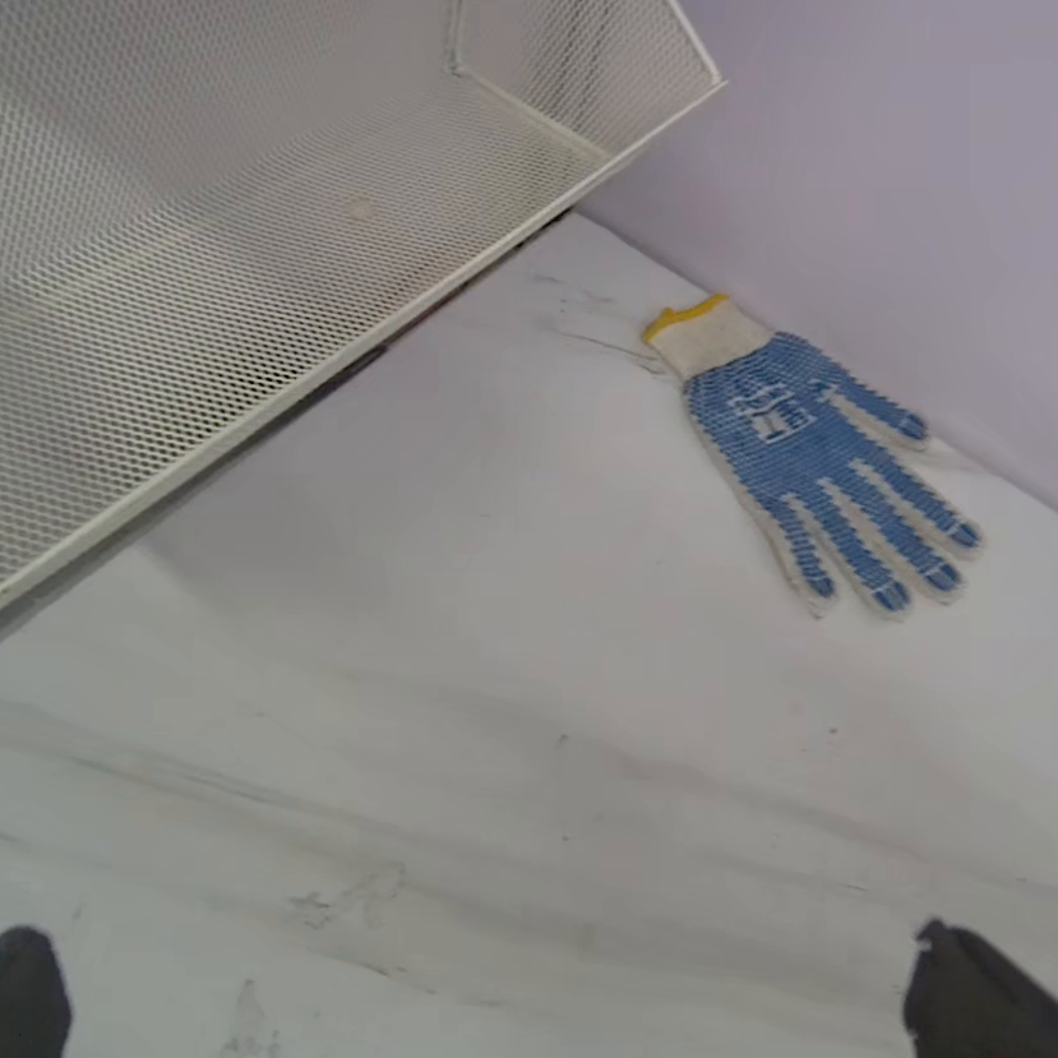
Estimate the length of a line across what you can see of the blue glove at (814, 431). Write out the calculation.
Physical size: about 19.1 cm
Edge pixels: (743, 315), (913, 591)
Size in the image = sqrt((913 - 743)^2 + (591 - 315)^2) = 324 px
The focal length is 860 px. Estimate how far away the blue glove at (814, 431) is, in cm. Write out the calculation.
Depth = focal length * physical size / size in the image = 860 * 19.1 / 324 = 50.7 cm
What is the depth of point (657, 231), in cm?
61.6
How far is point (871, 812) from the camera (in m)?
0.38
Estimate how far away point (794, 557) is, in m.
0.45
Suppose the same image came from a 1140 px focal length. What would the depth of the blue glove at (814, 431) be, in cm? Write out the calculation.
Depth = focal length * physical size / size in the image = 1140 * 19.1 / 324 = 67.2 cm
